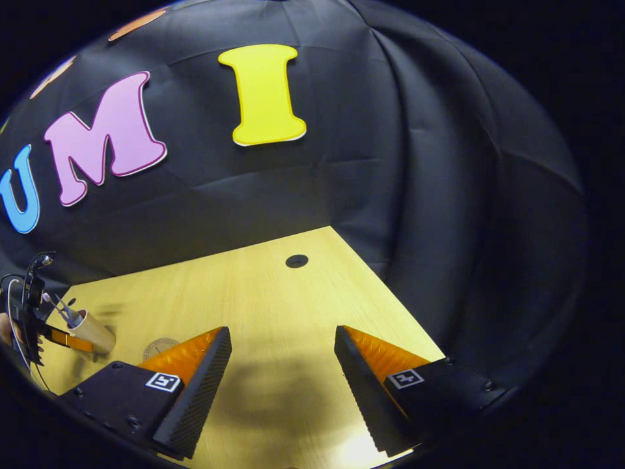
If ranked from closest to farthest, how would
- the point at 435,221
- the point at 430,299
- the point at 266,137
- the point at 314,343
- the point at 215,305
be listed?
1. the point at 314,343
2. the point at 215,305
3. the point at 266,137
4. the point at 435,221
5. the point at 430,299

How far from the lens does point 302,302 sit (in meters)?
0.353

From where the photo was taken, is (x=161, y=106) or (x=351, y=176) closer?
(x=161, y=106)

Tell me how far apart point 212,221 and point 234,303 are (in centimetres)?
25.3

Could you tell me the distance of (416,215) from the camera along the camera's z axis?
0.493m

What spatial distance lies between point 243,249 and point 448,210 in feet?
1.813

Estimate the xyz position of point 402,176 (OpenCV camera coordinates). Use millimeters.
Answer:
(242, -171, 503)

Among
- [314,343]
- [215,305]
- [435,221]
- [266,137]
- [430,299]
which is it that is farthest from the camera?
[430,299]

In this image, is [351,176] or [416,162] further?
[351,176]

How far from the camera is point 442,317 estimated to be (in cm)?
51.5

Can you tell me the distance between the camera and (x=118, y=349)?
8.52 inches

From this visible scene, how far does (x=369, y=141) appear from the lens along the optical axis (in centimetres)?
48.1

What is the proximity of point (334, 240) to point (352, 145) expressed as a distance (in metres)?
0.281

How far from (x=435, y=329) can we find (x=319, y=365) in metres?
0.530

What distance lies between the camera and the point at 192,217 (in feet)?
1.523

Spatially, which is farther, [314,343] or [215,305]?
[215,305]

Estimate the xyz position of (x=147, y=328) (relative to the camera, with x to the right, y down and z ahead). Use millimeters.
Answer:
(-328, 221, 287)

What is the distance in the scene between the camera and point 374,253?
0.643 meters

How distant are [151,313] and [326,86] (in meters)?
0.712

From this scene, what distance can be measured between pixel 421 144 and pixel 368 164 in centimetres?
16.1

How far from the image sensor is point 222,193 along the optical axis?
0.457m

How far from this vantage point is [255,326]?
0.308m

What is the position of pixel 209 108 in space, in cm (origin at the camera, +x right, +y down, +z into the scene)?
(-20.2, -31.0, 33.0)
